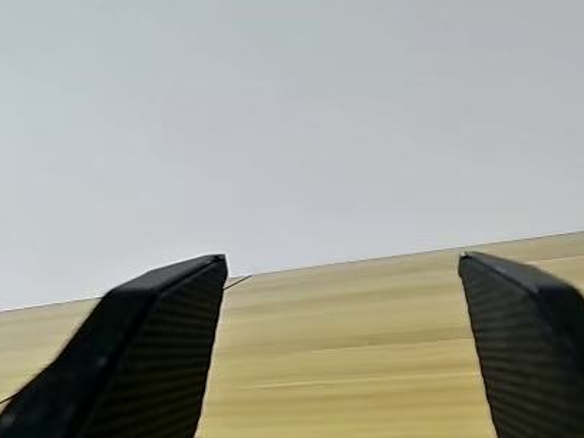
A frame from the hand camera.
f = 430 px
- For pixel (175, 305) and pixel (0, 302), which is farther from the camera?
= pixel (0, 302)
- Q: distance between pixel (281, 402) and pixel (175, 305) in millimetres? Just the number.
= 276
- What's the depth to pixel (93, 313) in millimetres? Just the number.
= 69
- I need the depth offset of pixel (413, 237) relative to pixel (281, 402), please. In millimetres, please. Just the number.
= 274
- distance pixel (413, 237) and pixel (93, 313)
In millimetres, please. Just the number.
= 566
- need distance pixel (0, 302) to pixel (333, 231)
In millimetres, please. Just the number.
= 606
